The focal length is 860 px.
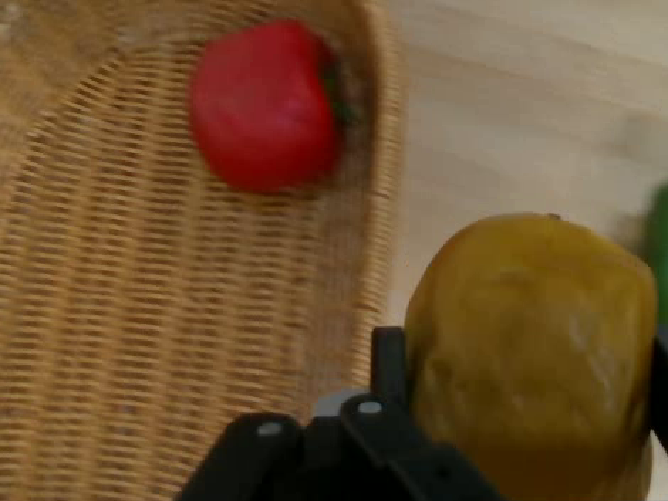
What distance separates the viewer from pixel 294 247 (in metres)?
0.403

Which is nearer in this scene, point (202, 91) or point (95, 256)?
point (202, 91)

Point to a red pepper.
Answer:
(263, 104)

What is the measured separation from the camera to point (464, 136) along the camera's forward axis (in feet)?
1.311

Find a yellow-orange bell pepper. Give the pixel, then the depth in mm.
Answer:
(532, 342), 156 mm

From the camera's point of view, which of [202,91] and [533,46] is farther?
[533,46]

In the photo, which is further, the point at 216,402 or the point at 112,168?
the point at 112,168

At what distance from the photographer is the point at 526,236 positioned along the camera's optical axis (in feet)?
0.572

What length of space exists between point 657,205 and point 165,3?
27.0cm

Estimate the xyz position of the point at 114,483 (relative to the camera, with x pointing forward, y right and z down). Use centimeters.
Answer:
(39.5, -9.8, 10.4)

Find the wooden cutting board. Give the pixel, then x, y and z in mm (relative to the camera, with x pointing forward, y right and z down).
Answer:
(549,94), at (395, 100, -73)

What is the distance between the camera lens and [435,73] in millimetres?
412

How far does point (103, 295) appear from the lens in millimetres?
422

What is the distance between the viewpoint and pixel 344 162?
399 mm

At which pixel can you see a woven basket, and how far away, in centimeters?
(80, 348), 41.6 centimeters

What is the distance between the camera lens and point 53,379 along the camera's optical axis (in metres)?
0.416

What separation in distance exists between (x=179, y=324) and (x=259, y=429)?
283 millimetres

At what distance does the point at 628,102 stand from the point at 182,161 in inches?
8.47

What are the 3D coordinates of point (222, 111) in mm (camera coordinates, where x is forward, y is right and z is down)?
(357, -46, -58)

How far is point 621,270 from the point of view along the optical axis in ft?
0.547

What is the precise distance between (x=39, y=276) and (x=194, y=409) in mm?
108
